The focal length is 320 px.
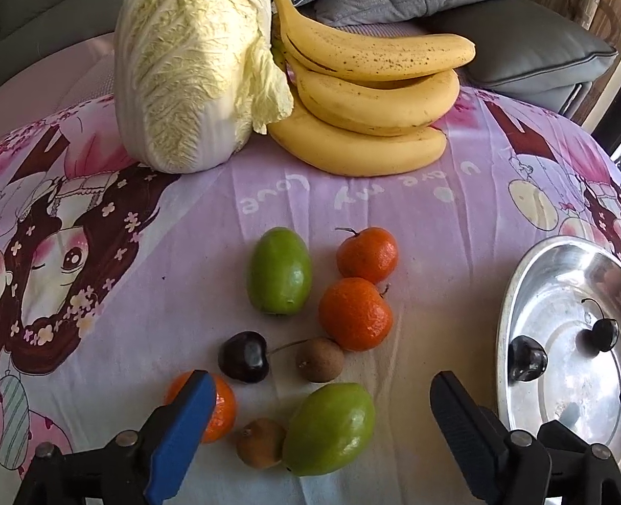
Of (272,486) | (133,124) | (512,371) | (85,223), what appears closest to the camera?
(272,486)

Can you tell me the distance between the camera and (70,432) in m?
0.128

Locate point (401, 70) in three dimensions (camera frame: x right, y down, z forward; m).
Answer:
(0.067, -0.142, 0.204)

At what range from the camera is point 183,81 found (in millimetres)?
149

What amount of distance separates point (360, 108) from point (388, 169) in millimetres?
57

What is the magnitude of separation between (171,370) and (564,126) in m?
0.584

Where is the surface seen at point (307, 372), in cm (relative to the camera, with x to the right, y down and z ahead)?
(-0.2, 6.1, 15.1)

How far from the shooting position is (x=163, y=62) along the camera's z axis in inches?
5.39

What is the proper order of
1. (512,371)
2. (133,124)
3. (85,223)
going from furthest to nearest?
(85,223), (133,124), (512,371)

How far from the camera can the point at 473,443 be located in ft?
0.218

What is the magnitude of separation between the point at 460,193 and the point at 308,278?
15.4 cm

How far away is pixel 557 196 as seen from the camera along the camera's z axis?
24.9 centimetres

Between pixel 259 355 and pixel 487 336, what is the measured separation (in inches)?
5.59

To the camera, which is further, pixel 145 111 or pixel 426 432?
pixel 145 111

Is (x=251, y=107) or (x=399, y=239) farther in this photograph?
(x=399, y=239)

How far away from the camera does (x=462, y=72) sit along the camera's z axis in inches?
15.94

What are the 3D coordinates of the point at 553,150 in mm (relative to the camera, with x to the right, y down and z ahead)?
(310, -144, 301)

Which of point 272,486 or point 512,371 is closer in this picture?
point 272,486

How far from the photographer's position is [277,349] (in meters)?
0.164

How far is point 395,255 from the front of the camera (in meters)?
0.178

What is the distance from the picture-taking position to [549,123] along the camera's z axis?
341 mm

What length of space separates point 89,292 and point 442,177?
29.1 cm

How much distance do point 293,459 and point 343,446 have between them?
0.076 ft
